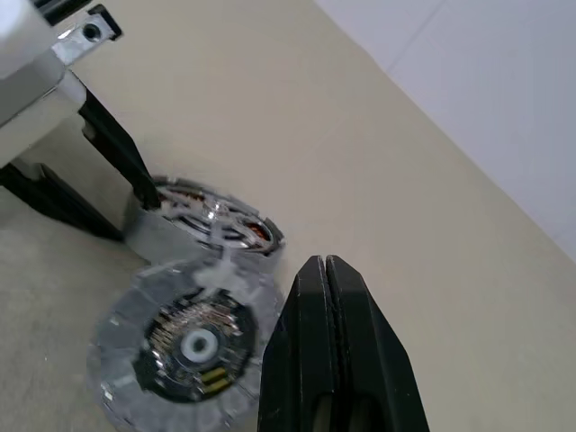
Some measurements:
<question>Between point [551, 186] and point [84, 287], which is further from where the shot was taken?</question>
<answer>point [551, 186]</answer>
<question>Could you estimate how far point [34, 184] is from the camera?</question>
<answer>169 mm</answer>
<question>depth of point [222, 225] relative to point [221, 339], how much more</question>
<answer>37 mm</answer>
<question>In terms of distance to the camera, which is greater: point [139, 256] or point [399, 71]?</question>
<answer>point [399, 71]</answer>
<question>So how far is point [222, 225] from point [84, 287]?</question>
<answer>76 mm</answer>
<question>What distance is there between point [399, 71] and point [139, 256]?</question>
<answer>541 mm</answer>
<question>Give an estimate of the distance between point [221, 339] and point [34, 184].</question>
<answer>116 mm</answer>
